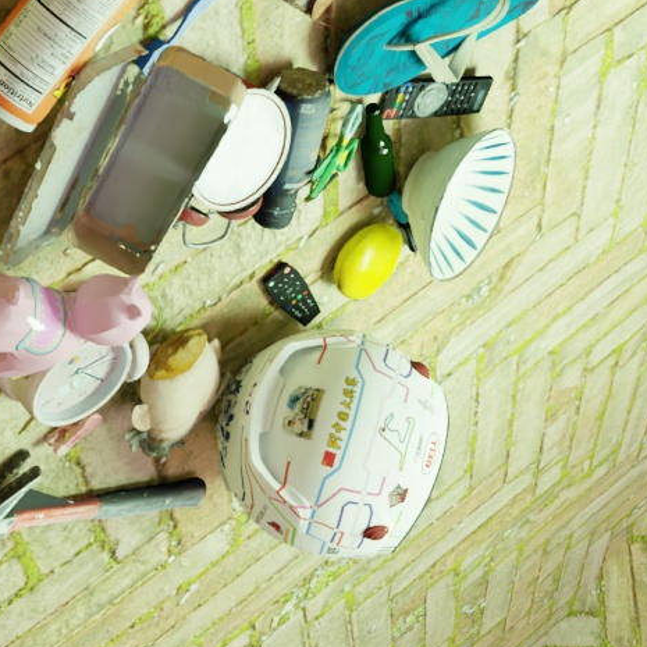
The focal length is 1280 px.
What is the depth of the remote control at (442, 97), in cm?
129.5
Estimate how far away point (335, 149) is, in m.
1.200
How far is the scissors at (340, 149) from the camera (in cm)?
119.1
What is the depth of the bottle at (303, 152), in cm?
115.5
